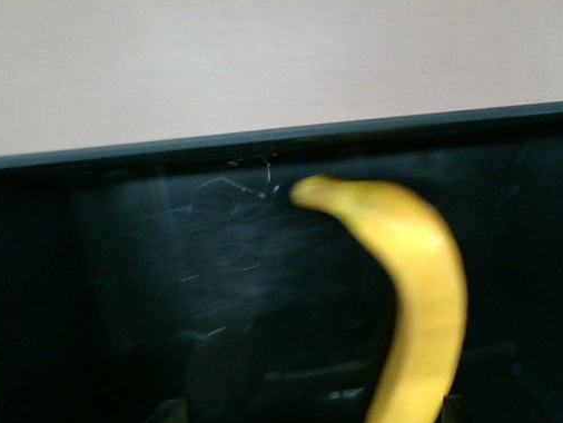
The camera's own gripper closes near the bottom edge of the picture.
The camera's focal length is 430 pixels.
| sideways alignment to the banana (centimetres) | right by 4.2 |
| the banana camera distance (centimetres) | 23.0 |
